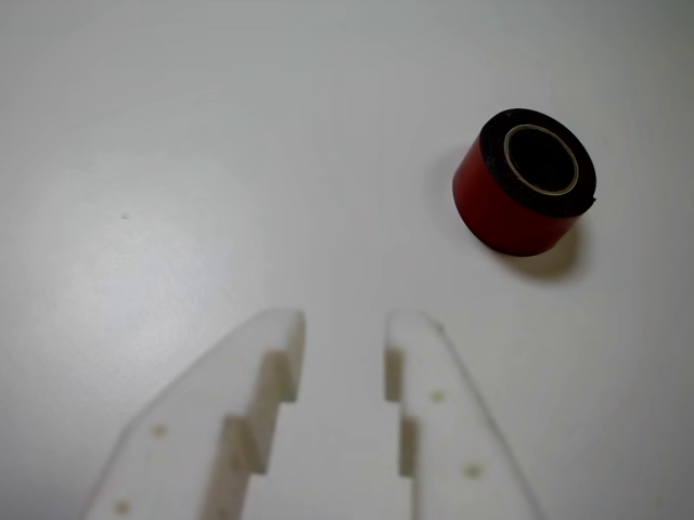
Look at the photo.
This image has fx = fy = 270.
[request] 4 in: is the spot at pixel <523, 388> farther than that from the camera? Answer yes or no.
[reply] Yes
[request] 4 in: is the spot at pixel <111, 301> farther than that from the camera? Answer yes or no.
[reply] Yes
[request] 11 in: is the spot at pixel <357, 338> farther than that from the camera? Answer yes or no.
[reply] No
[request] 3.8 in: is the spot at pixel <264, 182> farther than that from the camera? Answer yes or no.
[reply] Yes
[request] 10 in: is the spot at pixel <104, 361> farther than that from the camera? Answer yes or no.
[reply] No
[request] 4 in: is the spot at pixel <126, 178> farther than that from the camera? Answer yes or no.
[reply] Yes
